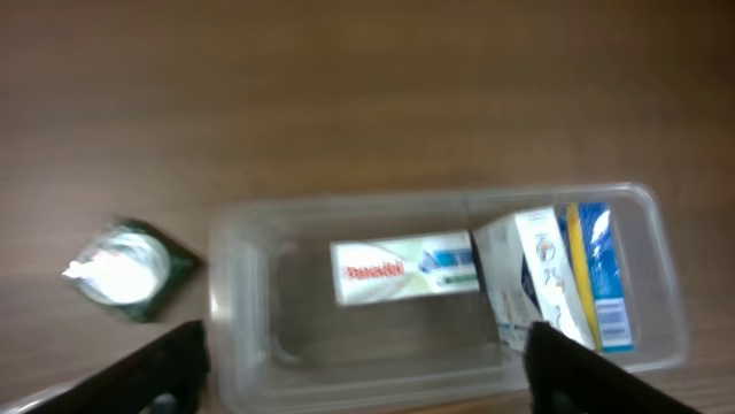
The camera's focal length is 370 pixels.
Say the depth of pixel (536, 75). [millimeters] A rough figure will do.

415 mm.

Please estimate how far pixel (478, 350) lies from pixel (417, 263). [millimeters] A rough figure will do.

102 mm.

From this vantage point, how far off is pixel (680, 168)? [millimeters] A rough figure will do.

408 mm.

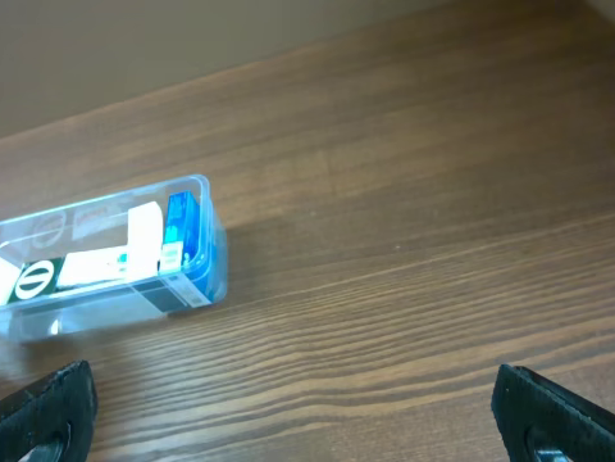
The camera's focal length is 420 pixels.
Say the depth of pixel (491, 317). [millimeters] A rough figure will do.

422 mm.

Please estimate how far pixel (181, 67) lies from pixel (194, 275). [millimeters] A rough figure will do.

494 mm.

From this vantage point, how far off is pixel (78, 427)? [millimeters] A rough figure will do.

87 mm.

